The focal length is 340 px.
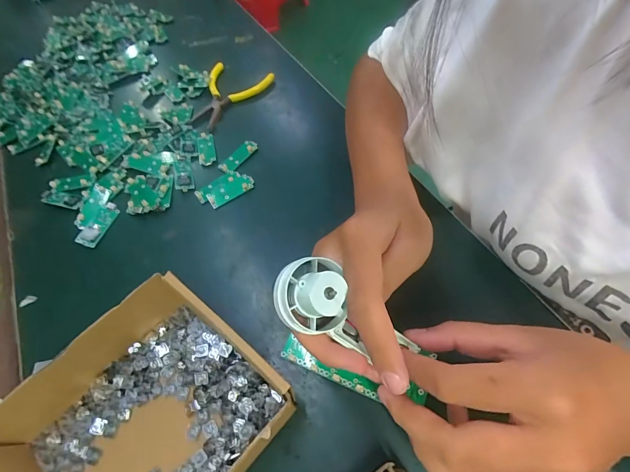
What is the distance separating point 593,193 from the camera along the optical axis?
0.21 metres

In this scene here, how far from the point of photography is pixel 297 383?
0.27 m

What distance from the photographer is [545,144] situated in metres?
0.21

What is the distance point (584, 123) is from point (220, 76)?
442 millimetres

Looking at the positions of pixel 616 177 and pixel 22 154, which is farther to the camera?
pixel 22 154

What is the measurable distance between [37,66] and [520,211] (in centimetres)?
64.3

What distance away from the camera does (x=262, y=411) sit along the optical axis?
0.25 meters

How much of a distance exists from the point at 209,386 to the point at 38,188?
0.31 meters

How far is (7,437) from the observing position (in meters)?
0.24

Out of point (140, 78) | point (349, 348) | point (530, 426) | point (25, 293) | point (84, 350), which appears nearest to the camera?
point (530, 426)

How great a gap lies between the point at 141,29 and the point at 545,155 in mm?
606

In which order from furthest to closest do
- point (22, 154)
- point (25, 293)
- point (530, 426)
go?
point (22, 154) > point (25, 293) > point (530, 426)

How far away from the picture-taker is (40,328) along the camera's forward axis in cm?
30.6

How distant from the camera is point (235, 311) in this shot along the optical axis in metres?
0.30

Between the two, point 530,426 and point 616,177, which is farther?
point 616,177

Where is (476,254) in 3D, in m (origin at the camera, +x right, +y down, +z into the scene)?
(0.157, 0.018, 0.333)

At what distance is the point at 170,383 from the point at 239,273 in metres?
0.10

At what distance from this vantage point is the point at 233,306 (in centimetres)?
30.3

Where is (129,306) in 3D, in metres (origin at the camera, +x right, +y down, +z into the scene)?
(-0.140, 0.053, 0.259)

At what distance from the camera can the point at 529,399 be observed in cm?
14.5

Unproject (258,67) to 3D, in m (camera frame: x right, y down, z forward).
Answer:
(-0.088, -0.262, 0.536)

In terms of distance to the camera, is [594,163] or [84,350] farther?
[84,350]

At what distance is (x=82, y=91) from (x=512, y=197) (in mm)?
535
